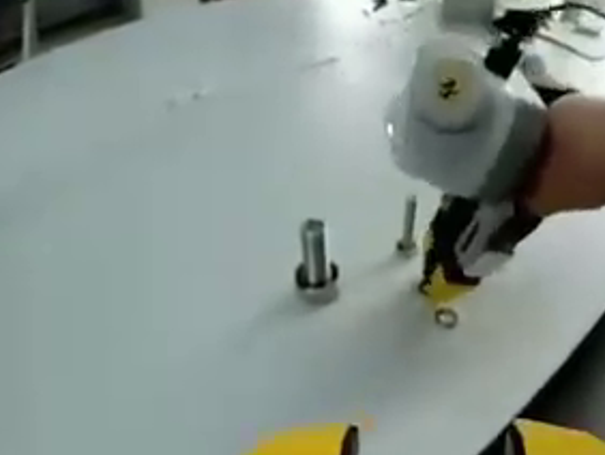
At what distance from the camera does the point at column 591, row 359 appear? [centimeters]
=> Estimated at 29 cm.
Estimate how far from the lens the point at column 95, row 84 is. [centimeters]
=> Roughly 75 cm from the viewpoint.
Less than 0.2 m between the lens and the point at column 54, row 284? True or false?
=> False
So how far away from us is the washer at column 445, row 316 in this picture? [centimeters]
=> Maybe 33 cm.
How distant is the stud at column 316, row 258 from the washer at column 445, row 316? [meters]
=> Roughly 0.11 m.
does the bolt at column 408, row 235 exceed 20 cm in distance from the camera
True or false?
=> True
